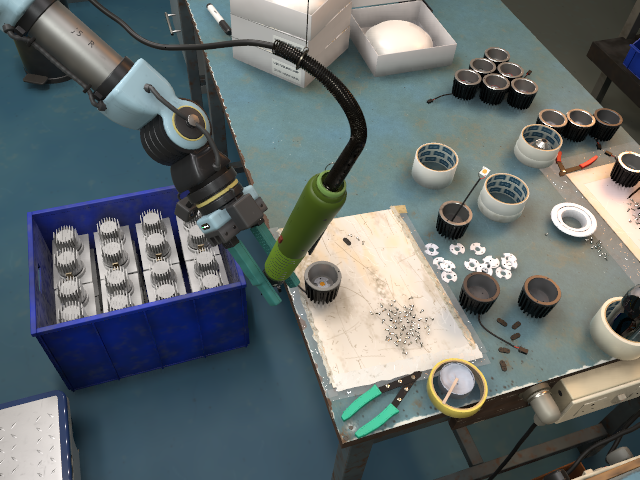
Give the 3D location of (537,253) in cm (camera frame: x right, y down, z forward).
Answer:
(39.3, 2.4, 107.9)

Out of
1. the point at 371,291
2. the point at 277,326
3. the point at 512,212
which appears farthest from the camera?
the point at 277,326

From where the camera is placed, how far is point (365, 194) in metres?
1.149

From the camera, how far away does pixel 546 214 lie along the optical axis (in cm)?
114.1

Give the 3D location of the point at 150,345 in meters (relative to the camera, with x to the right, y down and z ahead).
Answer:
(-0.459, 0.286, 1.616)

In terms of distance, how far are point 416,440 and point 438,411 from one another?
809mm

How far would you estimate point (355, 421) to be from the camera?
862 mm

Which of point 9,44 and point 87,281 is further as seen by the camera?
point 9,44

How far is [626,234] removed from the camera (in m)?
1.114

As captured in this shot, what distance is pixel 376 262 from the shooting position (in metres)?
1.042

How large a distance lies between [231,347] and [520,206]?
99.2 cm

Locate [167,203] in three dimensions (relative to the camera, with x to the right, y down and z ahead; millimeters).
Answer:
(-450, -108, 1761)

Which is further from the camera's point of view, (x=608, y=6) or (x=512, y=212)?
(x=608, y=6)

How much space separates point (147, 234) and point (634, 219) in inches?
48.78

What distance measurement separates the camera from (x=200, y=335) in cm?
164.3

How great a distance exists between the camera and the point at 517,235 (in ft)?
3.620

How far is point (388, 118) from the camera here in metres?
1.298

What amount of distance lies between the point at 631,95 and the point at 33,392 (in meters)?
2.238

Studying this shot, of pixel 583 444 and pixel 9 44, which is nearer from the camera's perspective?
pixel 583 444

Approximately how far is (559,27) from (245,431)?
8.339 ft

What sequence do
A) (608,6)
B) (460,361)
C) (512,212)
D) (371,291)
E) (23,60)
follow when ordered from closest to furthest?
(460,361)
(371,291)
(512,212)
(23,60)
(608,6)

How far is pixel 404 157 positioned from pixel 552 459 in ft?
3.182

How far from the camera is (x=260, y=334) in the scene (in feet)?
5.932
